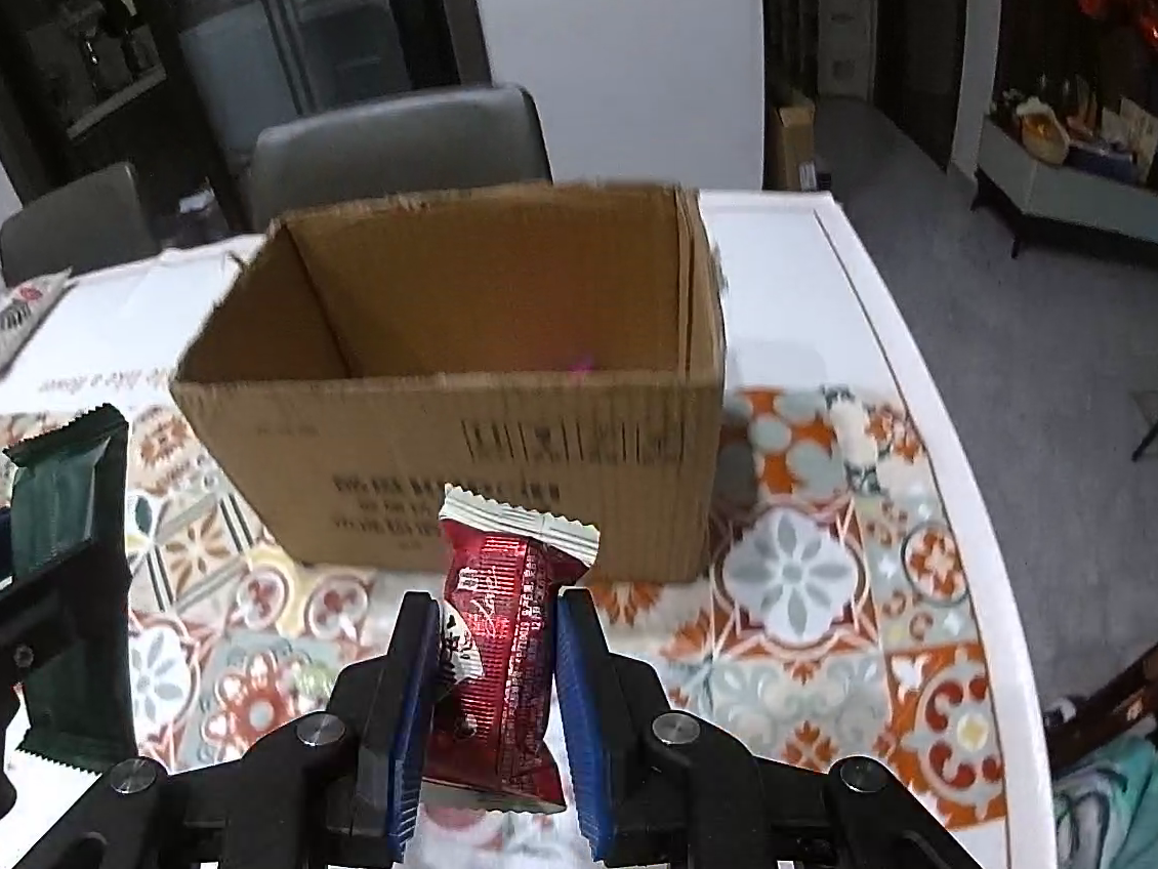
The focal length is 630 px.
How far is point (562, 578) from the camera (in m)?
0.119
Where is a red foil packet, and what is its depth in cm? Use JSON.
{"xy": [511, 559], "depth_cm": 11.5}
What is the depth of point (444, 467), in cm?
25.7
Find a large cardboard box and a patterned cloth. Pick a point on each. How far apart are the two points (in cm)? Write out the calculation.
Large cardboard box: at (528, 346), depth ≈ 39.0 cm
Patterned cloth: at (830, 637), depth ≈ 27.3 cm
Difference across the image ≈ 21.5 cm
Depth difference = 39.0 - 27.3 = 11.7 cm
Straight-line distance = √(difference across the image² + depth difference²) = √(21.5² + 11.7²) = 24.5 cm
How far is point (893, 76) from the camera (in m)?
2.346
